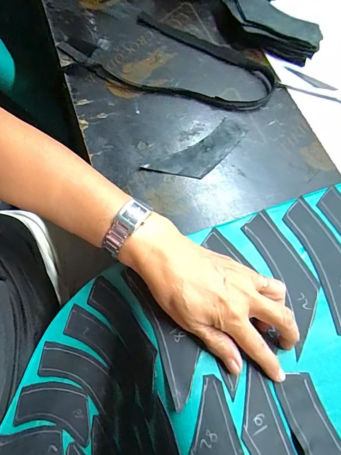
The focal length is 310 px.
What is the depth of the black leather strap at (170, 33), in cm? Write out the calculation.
Opposite edges: (69, 37), (270, 99)
Physical size: about 28.1 cm
Size in the image = sqrt((270 - 69)^2 + (99 - 37)^2) = 210 px
Distance from the camera = focal length * physical size / size in the image = 310 * 28.1 / 210 = 41.5 cm
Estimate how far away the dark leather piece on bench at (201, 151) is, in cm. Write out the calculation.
Opposite edges: (146, 171), (235, 121)
Physical size: about 12.1 cm
Size in the image = sqrt((235 - 146)^2 + (171 - 121)^2) = 102 px
Distance from the camera = focal length * physical size / size in the image = 310 * 12.1 / 102 = 36.8 cm
